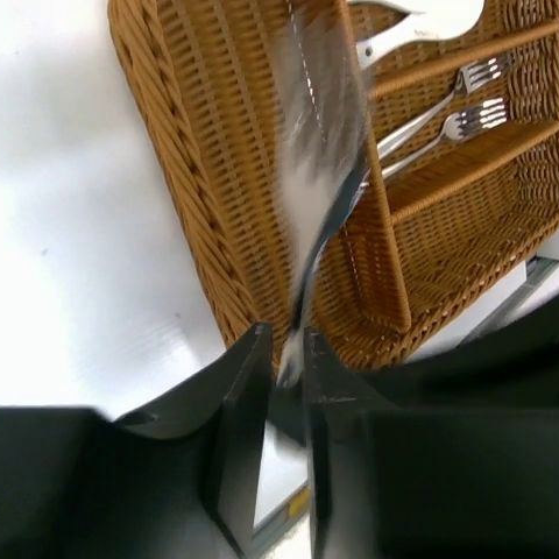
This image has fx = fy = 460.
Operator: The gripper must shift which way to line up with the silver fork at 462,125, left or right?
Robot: Right.
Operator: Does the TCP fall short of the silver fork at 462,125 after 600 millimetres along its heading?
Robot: Nope.
